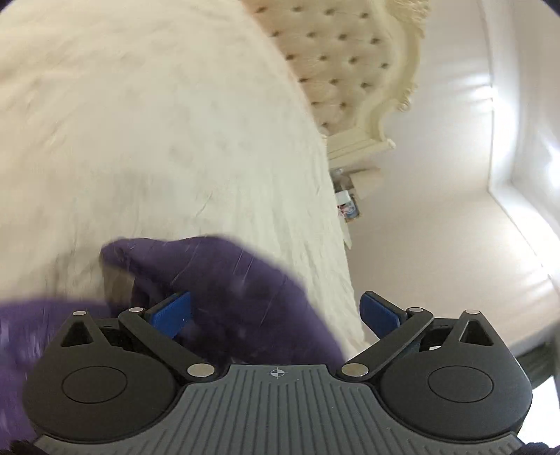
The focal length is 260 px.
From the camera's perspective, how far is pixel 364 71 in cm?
115.3

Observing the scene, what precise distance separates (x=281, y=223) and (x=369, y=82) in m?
1.142

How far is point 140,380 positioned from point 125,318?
0.126 ft

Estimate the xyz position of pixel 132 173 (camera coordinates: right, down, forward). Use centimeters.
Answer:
(-16.4, -6.5, 25.9)

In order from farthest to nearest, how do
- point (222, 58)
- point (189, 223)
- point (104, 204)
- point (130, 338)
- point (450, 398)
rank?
point (222, 58), point (189, 223), point (104, 204), point (130, 338), point (450, 398)

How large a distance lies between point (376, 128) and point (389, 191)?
21.63 inches

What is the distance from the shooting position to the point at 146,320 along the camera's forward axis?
0.089 m

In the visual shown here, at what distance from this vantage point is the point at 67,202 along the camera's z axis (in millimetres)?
176

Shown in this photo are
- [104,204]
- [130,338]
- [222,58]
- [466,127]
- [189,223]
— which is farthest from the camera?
[466,127]

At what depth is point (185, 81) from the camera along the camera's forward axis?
404 millimetres

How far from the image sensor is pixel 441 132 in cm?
138.4

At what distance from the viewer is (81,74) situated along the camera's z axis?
7.71 inches

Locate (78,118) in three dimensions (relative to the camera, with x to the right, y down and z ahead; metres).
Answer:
(-0.210, -0.119, 0.195)

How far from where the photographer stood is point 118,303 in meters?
0.192

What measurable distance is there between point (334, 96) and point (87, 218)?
1.415 meters

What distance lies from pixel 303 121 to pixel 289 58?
43.9cm

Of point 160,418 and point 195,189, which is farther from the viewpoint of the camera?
point 195,189

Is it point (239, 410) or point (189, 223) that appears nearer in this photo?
point (239, 410)

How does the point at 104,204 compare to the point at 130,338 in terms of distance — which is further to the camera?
the point at 104,204

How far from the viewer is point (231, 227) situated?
1.341 ft

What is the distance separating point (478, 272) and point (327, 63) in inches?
68.69

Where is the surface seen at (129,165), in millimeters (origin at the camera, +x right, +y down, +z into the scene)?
(-168, -75, 257)

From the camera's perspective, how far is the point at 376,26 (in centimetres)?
92.7
